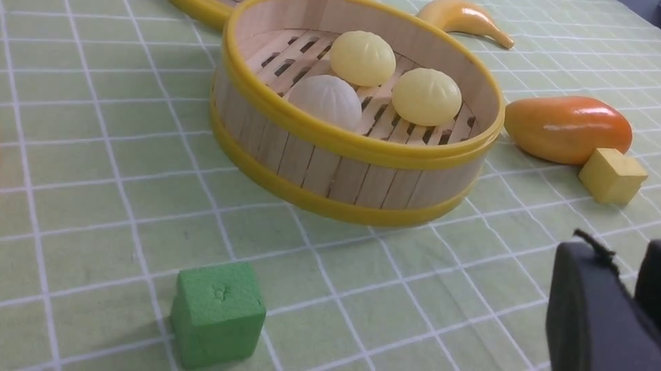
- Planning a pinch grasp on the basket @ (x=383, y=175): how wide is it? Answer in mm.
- 188 mm
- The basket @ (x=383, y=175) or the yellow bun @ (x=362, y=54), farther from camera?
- The yellow bun
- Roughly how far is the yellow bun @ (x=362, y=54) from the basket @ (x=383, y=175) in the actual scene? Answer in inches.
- 4.9 in
